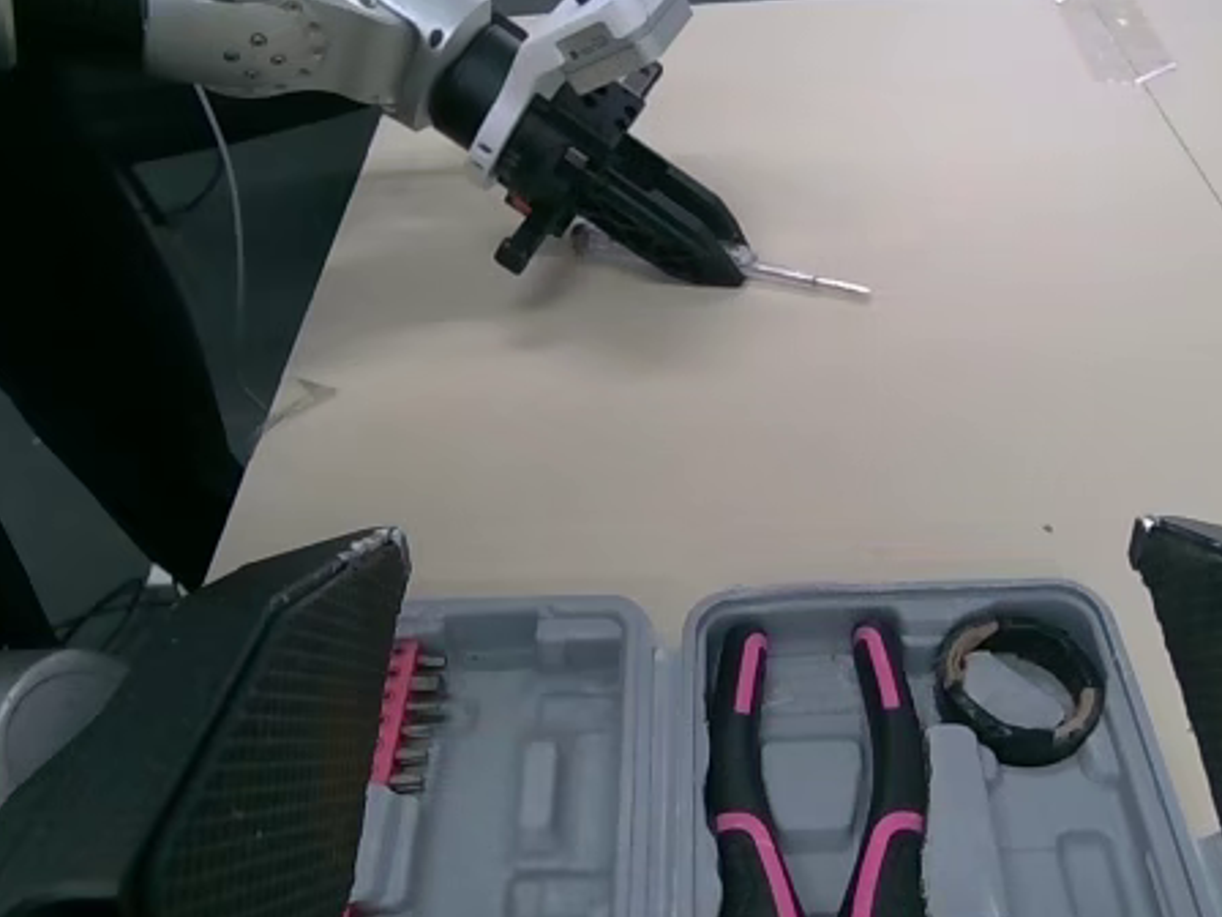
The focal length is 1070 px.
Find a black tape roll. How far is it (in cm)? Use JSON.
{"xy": [1024, 746], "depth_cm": 28.0}
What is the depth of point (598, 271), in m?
0.469
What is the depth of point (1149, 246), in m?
0.461
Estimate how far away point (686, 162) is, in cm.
53.2
